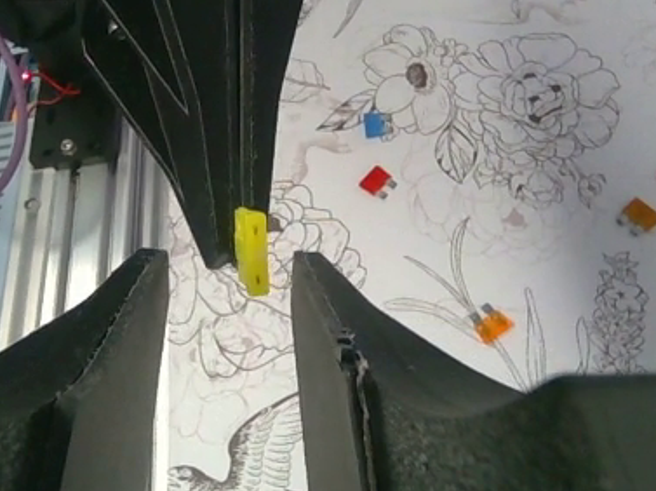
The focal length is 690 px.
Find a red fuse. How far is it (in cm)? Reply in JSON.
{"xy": [378, 181], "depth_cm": 46.0}
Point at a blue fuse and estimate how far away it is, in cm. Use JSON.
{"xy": [378, 126], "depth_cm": 48.2}
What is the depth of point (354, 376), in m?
0.081
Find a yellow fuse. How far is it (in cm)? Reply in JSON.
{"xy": [251, 221], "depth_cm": 16.2}
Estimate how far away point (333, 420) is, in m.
0.086
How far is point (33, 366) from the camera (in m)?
0.082
